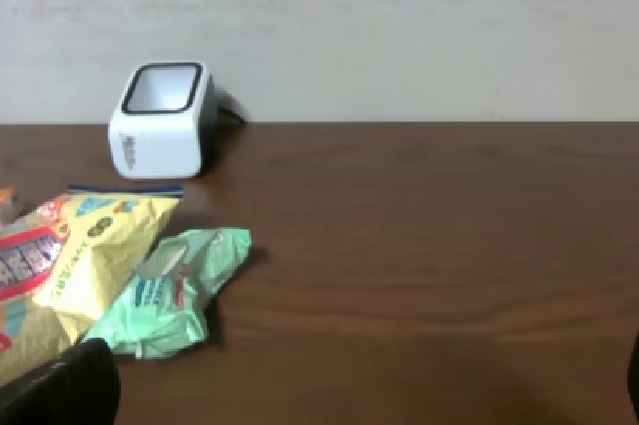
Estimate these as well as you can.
answer left or right: which way must the teal packet move to be horizontally centred in the image?
Right.
If the gripper picked up the white barcode scanner, would it bring it closer to the camera or farther from the camera to place it at the teal packet?
Closer.
The white barcode scanner won't move. To reach it, does the teal packet go up or down in the image?
Up.
Camera stays still; the white barcode scanner moves. Right or left to be horizontally centred?
Right.
